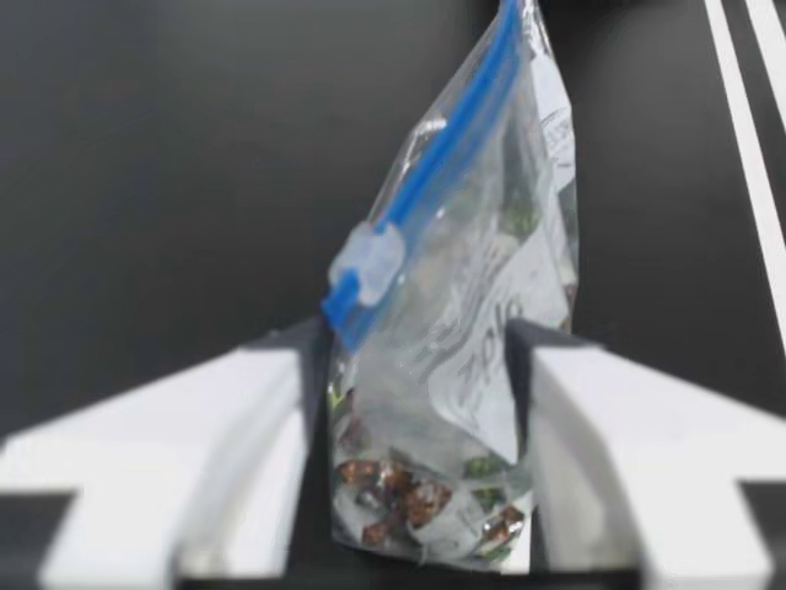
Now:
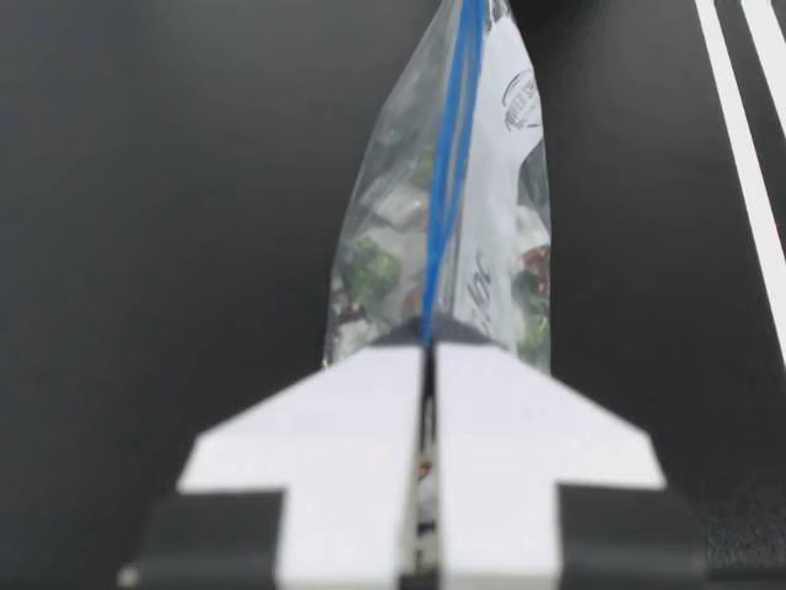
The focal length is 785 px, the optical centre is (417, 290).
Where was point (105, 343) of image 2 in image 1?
[99, 361]
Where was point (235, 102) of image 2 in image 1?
[246, 119]
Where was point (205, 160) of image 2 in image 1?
[213, 176]
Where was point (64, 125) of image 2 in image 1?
[69, 132]
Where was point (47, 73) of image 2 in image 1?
[54, 77]
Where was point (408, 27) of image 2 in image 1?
[426, 55]
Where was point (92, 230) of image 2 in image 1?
[92, 242]
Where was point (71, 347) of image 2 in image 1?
[64, 363]
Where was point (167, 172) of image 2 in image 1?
[173, 187]
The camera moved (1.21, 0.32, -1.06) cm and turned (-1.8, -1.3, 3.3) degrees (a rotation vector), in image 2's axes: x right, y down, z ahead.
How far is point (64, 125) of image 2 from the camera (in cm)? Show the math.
In image 1: (69, 132)
Lens distortion: small
Corrected for the turn = (69, 132) rotated by (1.8, 1.3, -3.3) degrees = (79, 128)
Parallax in x = 79 - 64 = 15 px
Pixels from centre = 79 - 417 = -338 px
Depth = (focal length * move right - pixels from centre * move ahead) / parallax = (785 * 1.21 - (-338) * (-1.06)) / 15 = (949.85 - 358.28) / 15 = 591.57 / 15 = 39.4 cm
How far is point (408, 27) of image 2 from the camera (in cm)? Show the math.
In image 1: (426, 55)
Lens distortion: small
Corrected for the turn = (426, 55) rotated by (1.8, 1.3, -3.3) degrees = (430, 27)
Parallax in x = 430 - 408 = 22 px
Pixels from centre = 430 - 417 = 13 px
Depth = (focal length * move right - pixels from centre * move ahead) / parallax = (785 * 1.21 - 13 * (-1.06)) / 22 = (949.85 - (-13.78)) / 22 = 963.63 / 22 = 43.8 cm
